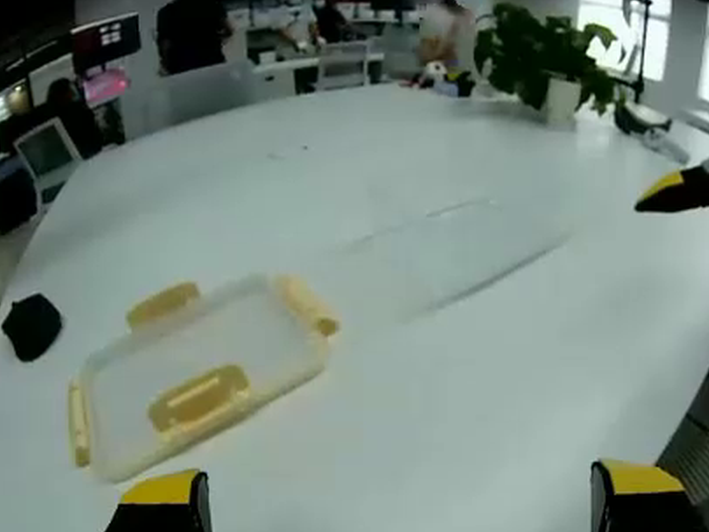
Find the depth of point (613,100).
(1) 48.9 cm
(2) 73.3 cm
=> 2
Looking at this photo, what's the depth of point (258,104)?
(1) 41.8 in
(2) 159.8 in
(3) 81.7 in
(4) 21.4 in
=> 1
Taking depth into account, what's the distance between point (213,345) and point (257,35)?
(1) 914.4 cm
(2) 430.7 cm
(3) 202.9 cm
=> 2
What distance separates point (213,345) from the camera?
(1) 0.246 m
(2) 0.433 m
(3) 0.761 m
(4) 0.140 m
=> 1
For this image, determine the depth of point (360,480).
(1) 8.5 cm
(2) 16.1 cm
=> 2
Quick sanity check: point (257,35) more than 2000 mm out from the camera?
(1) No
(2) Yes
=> 2
